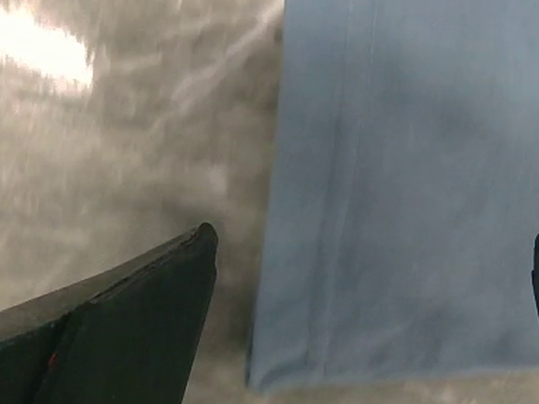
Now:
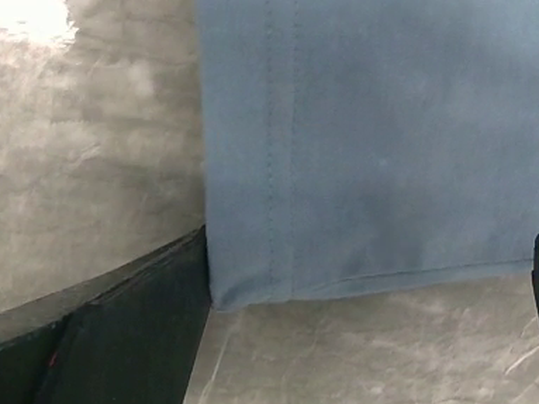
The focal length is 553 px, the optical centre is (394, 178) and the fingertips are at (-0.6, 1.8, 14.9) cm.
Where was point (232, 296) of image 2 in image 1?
[270, 378]
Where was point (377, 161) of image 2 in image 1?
[411, 263]
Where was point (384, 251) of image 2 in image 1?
[408, 344]
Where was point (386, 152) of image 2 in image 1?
[418, 257]
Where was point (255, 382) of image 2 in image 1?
out of view
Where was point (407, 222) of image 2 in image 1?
[431, 319]
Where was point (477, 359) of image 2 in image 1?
out of view
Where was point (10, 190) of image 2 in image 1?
[86, 265]
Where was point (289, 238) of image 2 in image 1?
[326, 326]
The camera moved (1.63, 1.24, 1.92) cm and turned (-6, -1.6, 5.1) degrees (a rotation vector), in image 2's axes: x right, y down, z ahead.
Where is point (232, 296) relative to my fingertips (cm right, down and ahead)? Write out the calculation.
Match in image 1: (270, 378)
Lens distortion: small
Without the rotation = (270, 378) rotated by (6, 1.6, -5.1) degrees = (305, 323)
Shift in x = 305 − 232 = 73 px
Pixels from centre = 305 − 394 = -89 px
Depth = (focal length × move right − pixels from centre × move ahead) ÷ shift = (553 × 1.63 − (-89) × 1.92) ÷ 73 = (901.39 − (-170.88)) ÷ 73 = 1072.27 ÷ 73 = 14.7 cm
Right of the camera = (x − centre x) × depth ÷ focal length = (232 − 394) × 14.7 ÷ 553 = -4.3 cm
Down from the camera = (y − centre y) × depth ÷ focal length = (296 − 178) × 14.7 ÷ 553 = 3.1 cm
From the fingertips = (right, down, depth) − fingertips = (-4.3, 3.1, 14.7) − (-0.6, 1.8, 14.9) = (-3.7, 1.3, -0.2) cm
If I closed now, would that point be between the fingertips? maybe
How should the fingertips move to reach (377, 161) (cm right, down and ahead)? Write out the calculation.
Match in image 1: (411, 263)
Lens distortion: small
Without the rotation = (411, 263) rotated by (6, 1.6, -5.1) degrees = (431, 202)
Shift in x = 431 − 377 = 54 px
Pixels from centre = 431 − 394 = 37 px
Depth = (focal length × move right − pixels from centre × move ahead) ÷ shift = (553 × 1.63 − 37 × 1.92) ÷ 54 = (901.39 − 71.04) ÷ 54 = 830.35 ÷ 54 = 15.4 cm
Right of the camera = (x − centre x) × depth ÷ focal length = (377 − 394) × 15.4 ÷ 553 = -0.5 cm
Down from the camera = (y − centre y) × depth ÷ focal length = (161 − 178) × 15.4 ÷ 553 = -0.5 cm
From the fingertips = (right, down, depth) − fingertips = (-0.5, -0.5, 15.4) − (-0.6, 1.8, 14.9) = (0.1, -2.3, 0.5) cm
If I closed now, would that point be between the fingertips? no
